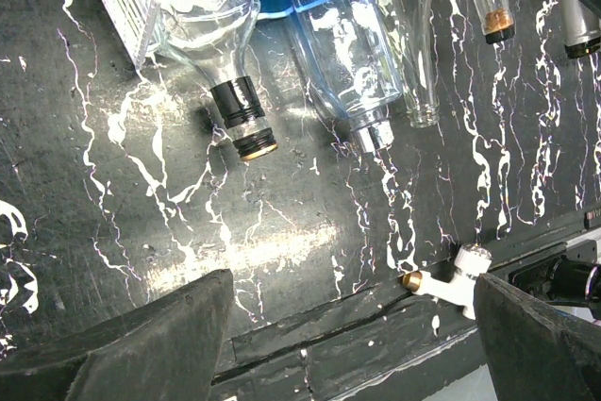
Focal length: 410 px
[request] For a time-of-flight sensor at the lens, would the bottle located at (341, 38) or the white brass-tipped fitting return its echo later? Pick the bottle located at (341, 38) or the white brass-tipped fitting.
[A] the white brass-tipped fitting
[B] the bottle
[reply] A
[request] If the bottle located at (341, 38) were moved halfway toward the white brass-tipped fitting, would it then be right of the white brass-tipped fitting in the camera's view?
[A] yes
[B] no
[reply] B
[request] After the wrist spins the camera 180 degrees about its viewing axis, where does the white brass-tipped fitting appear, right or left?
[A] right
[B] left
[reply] B
